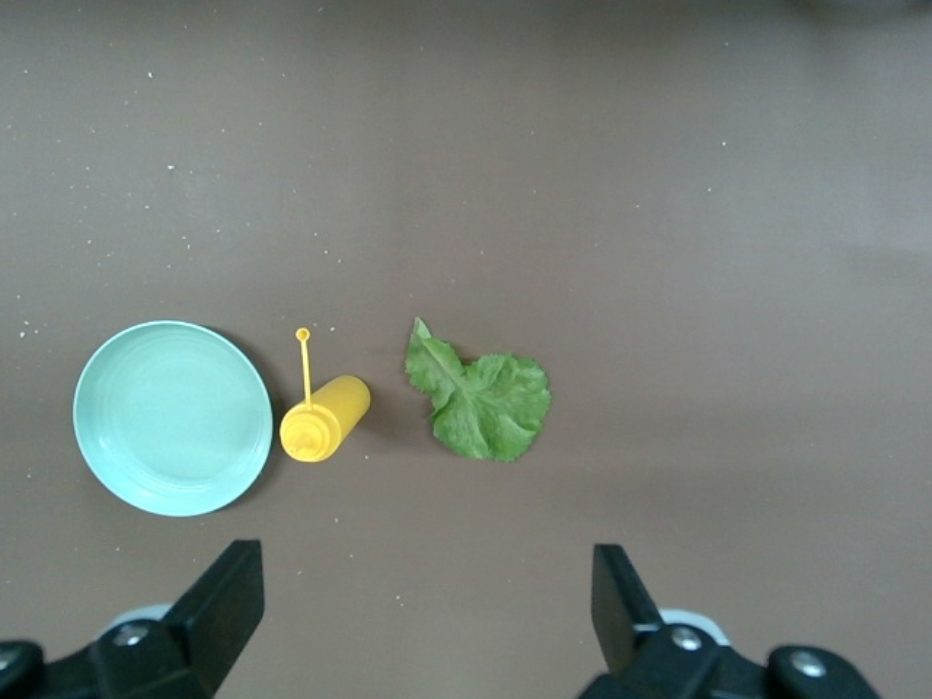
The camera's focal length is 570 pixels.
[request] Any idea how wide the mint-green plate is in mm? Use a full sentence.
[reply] The physical width of the mint-green plate comes out to 198 millimeters.
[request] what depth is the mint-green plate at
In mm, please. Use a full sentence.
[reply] The camera's distance to the mint-green plate comes out to 572 millimeters.
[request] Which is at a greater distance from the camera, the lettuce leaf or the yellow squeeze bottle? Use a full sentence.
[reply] Comparing the lettuce leaf with the yellow squeeze bottle, the object at greater depth is the lettuce leaf.
